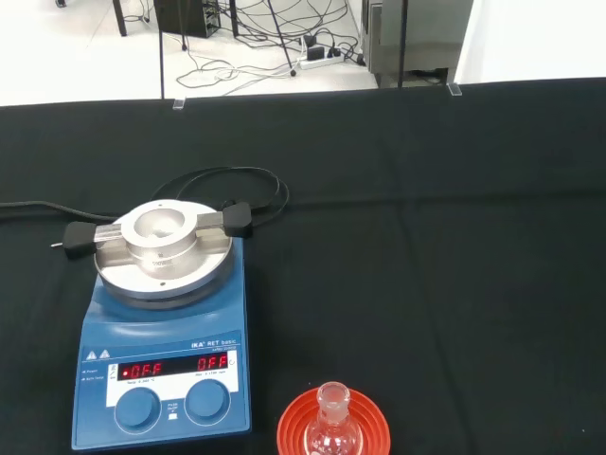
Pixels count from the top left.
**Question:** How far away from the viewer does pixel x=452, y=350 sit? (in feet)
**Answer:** 2.0 feet

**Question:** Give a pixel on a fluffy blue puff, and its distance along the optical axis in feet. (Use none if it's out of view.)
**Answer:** none

